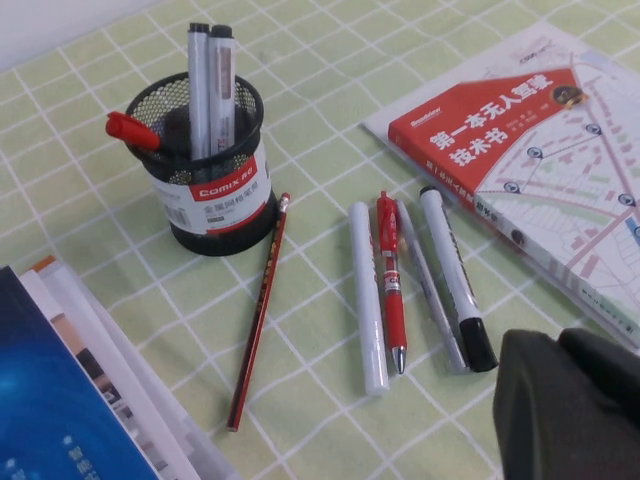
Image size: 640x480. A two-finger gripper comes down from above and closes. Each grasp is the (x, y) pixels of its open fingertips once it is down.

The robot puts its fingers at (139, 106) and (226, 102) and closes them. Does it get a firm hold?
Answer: No

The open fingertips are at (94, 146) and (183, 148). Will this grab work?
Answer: Yes

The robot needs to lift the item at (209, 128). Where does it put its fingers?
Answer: [[175, 71], [259, 61]]

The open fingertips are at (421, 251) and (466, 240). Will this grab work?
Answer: Yes

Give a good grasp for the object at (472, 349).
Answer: [[426, 279], [479, 271]]

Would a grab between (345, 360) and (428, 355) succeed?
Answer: No

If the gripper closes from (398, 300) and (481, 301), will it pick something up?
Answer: No

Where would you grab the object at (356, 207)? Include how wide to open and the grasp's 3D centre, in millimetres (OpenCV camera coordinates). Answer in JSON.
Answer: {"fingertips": [[338, 287], [415, 281]], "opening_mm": 52, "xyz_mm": [43, 25, 412]}

